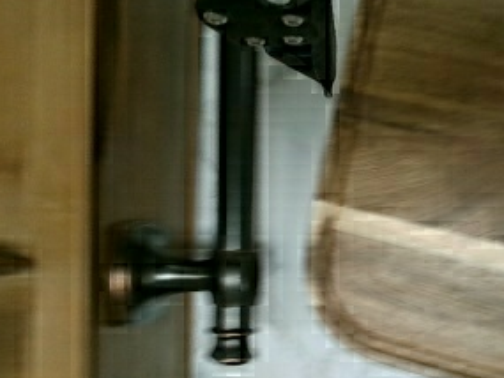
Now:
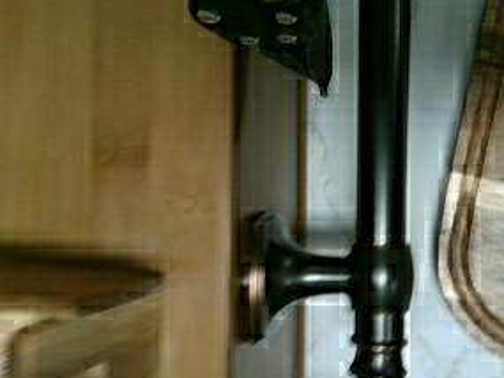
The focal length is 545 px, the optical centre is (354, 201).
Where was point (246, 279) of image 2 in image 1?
[107, 272]
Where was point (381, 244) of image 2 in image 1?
[231, 249]
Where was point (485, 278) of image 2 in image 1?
[343, 288]
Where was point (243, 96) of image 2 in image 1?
[112, 125]
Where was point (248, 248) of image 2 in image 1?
[115, 248]
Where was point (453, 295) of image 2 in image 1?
[317, 302]
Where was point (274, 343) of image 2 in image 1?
[149, 332]
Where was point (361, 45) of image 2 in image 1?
[224, 91]
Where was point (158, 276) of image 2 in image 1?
[30, 262]
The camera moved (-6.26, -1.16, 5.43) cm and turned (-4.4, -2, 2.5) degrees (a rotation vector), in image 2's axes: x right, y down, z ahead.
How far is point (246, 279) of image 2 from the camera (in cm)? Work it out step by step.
In image 1: (107, 272)
Lens distortion: small
With the camera's turn undone = (107, 272) rotated by (4.4, 2, -2.5) degrees = (134, 239)
Shift in x = 134 − 246 = -112 px
Pixels from centre = 134 − 354 = -220 px
Depth = (focal length × move right − pixels from centre × move ahead) ÷ shift = (545 × (-6.26) − (-220) × 5.43) ÷ (-112) = (-3411.7 − (-1194.6)) ÷ (-112) = -2217.1 ÷ (-112) = 19.8 cm
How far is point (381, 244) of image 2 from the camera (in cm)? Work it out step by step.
In image 1: (231, 249)
Lens distortion: small
With the camera's turn undone = (231, 249) rotated by (4.4, 2, -2.5) degrees = (253, 212)
Shift in x = 253 − 381 = -128 px
Pixels from centre = 253 − 354 = -101 px
Depth = (focal length × move right − pixels from centre × move ahead) ÷ shift = (545 × (-6.26) − (-101) × 5.43) ÷ (-128) = (-3411.7 − (-548.43)) ÷ (-128) = -2863.27 ÷ (-128) = 22.4 cm
